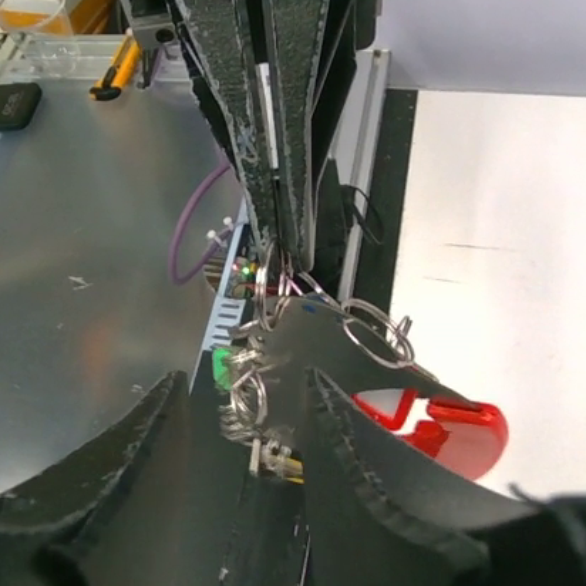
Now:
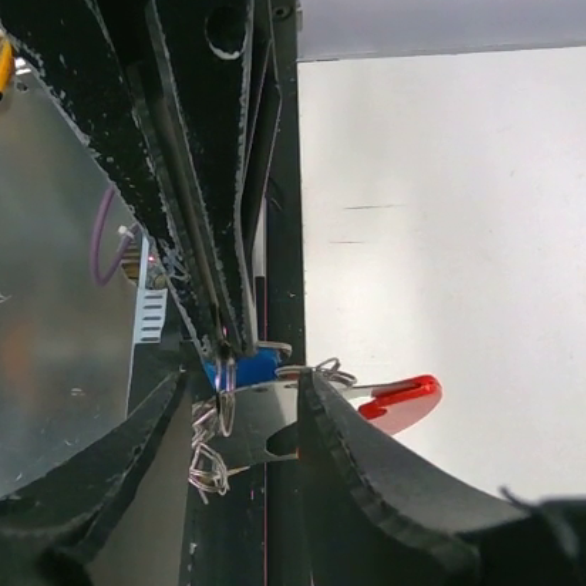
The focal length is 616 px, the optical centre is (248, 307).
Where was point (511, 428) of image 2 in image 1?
out of view
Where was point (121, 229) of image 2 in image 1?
[210, 234]
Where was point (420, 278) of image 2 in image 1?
[519, 330]
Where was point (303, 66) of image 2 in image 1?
[425, 94]
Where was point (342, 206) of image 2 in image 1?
[443, 243]
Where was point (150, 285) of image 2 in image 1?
[229, 293]
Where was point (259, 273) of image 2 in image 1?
[343, 299]
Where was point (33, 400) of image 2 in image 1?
[94, 389]
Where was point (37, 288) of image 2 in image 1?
[119, 280]
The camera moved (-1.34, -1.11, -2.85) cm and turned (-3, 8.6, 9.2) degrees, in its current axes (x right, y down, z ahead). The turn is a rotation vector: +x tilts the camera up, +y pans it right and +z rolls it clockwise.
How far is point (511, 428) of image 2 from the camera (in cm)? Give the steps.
Same point in image 1: out of view, so can't triangulate
Estimated depth ≈ 52.8 cm
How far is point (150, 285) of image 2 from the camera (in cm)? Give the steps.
Same point in image 1: (229, 293)
Lens distortion: small
Without the rotation = (229, 293) rotated by (3, -8.6, -9.2) degrees = (131, 271)
Shift in x = 131 − 150 = -19 px
Pixels from centre = 131 − 248 = -117 px
Depth = (focal length × move right − pixels from centre × move ahead) / shift = (616 × (-1.34) − (-117) × (-2.85)) / (-19) = (-825.44 − 333.45) / (-19) = -1158.89 / (-19) = 61.0 cm
